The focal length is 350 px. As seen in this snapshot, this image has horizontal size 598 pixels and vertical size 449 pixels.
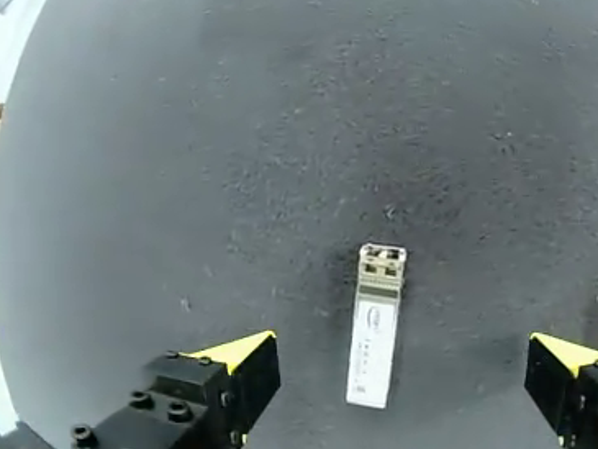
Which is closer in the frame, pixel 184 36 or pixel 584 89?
pixel 584 89

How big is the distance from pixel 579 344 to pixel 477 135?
82 millimetres

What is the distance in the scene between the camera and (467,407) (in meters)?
0.096

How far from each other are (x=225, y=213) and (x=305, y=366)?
0.062 meters

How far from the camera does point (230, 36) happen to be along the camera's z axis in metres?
0.133

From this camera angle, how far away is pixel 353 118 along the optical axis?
0.112 meters

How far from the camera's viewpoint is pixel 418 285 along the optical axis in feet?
0.339

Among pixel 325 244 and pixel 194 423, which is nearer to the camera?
pixel 194 423

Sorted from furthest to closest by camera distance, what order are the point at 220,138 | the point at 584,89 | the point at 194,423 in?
the point at 220,138, the point at 584,89, the point at 194,423

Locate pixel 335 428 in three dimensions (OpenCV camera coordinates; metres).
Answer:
(0.008, 0.075, 0.112)

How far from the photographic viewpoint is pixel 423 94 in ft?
0.341

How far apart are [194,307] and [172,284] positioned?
1.4 centimetres

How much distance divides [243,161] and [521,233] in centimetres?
10.0

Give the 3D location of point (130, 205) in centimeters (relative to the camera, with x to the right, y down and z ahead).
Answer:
(-8.0, -0.8, 14.8)

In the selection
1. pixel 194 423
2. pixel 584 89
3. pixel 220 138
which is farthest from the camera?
pixel 220 138

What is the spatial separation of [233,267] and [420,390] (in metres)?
0.079

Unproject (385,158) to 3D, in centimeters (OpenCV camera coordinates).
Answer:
(2.8, -2.2, 10.8)

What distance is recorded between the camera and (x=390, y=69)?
108 millimetres

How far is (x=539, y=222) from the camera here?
9.0 centimetres

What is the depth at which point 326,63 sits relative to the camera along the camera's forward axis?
116mm

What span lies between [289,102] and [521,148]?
3.27 inches

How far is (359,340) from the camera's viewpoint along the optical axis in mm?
103

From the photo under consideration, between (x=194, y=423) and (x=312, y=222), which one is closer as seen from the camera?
(x=194, y=423)
